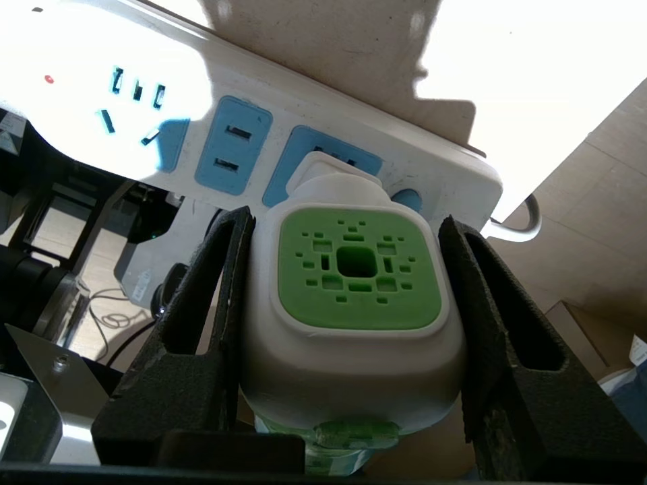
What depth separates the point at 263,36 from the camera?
0.514 feet

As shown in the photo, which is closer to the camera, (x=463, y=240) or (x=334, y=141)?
(x=463, y=240)

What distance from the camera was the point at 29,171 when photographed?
0.744 metres

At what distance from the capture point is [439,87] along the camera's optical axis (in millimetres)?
169

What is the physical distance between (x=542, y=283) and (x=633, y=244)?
0.239 m

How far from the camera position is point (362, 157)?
0.552ft

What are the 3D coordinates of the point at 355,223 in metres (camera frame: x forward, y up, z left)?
(0.097, 0.004, -0.007)

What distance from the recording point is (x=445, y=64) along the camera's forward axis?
0.540 ft

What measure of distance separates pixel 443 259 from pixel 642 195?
1.231 m

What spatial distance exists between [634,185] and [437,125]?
44.65 inches

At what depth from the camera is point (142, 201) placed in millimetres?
890

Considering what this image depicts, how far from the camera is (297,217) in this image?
0.317 ft

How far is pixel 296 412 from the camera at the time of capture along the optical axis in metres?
0.081

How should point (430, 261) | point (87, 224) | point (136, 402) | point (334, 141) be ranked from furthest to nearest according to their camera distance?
point (87, 224) > point (334, 141) > point (430, 261) > point (136, 402)

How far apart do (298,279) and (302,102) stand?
0.094 metres

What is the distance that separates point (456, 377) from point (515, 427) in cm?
1.5

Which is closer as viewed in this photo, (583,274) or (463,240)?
(463,240)

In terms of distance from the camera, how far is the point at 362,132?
16.3cm

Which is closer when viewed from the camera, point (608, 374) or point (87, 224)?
point (87, 224)

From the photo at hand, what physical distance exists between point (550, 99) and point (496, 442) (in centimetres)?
14.7

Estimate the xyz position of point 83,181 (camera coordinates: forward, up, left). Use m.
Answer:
(0.747, 0.106, 0.418)

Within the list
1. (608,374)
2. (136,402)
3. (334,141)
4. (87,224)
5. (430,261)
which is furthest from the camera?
(608,374)

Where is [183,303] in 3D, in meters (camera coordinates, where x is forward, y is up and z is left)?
(0.086, -0.012, 0.028)
